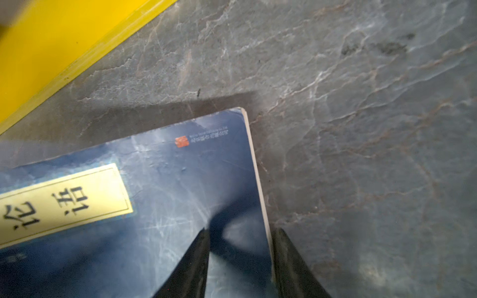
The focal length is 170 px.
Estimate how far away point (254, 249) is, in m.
0.09
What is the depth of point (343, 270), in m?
0.08
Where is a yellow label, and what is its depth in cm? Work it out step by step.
Position in the image: (78, 199)
Endpoints: (52, 179), (66, 229)
Apparent span = √((66 − 52)² + (229 − 179)²) = 52 px
Actual span ≈ 3.1 cm
Depth = focal length × actual span ÷ apparent span = 170 × 3.1 ÷ 52 = 10.1 cm
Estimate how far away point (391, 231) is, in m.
0.08
